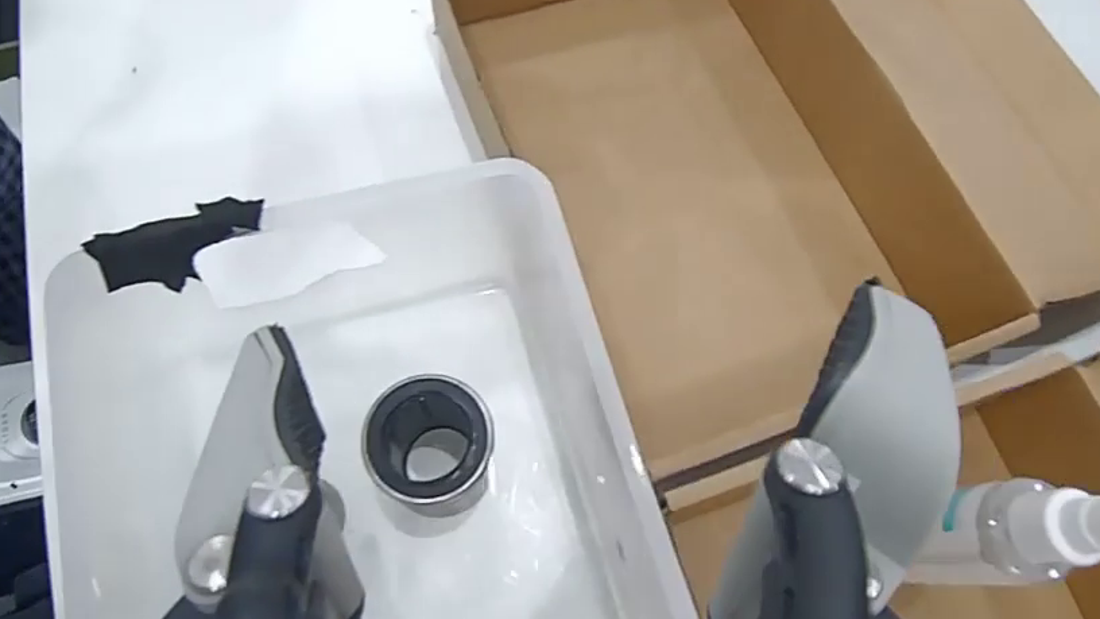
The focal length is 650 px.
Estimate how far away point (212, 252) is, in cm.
26.2
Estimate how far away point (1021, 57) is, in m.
0.480
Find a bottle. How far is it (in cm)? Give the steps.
Position in the image: (1002, 533)
Edge pixels: (1037, 480), (1037, 581)
Size in pixels = 581 − 480 = 101 px
Physical size ≈ 3.7 cm
Depth = focal length × physical size ÷ size in pixels = 650 × 3.7 ÷ 101 = 23.8 cm
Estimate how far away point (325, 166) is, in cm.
37.9
